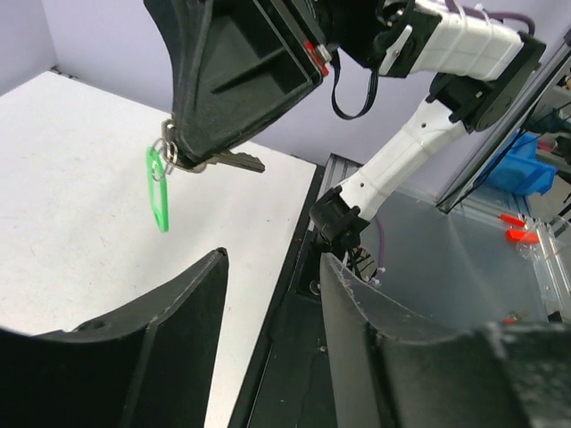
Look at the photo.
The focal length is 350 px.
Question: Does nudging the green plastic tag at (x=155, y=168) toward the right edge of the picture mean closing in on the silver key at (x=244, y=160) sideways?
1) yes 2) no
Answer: 1) yes

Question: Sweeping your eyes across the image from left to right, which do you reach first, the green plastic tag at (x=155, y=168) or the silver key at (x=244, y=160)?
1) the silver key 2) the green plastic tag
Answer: 2) the green plastic tag

